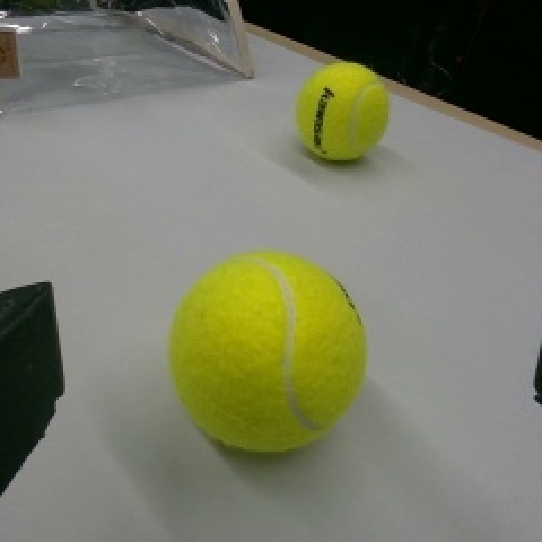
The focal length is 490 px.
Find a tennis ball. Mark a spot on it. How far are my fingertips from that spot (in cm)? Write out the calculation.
Where the fingertips would meet: at (295, 299), depth ≈ 11.2 cm
Tennis ball: at (269, 348), depth ≈ 13.6 cm
Forward = object depth − fingertip depth = 13.6 − 11.2 = 2.4 cm
Right of the fingertips ≈ -0.5 cm
Down from the fingertips ≈ 1.5 cm
Total distance = √(forward² + right² + down²) = √(2.4² + (-0.5)² + 1.5²) = 2.9 cm
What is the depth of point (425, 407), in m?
0.20
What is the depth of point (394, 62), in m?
1.63
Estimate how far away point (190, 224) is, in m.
0.28
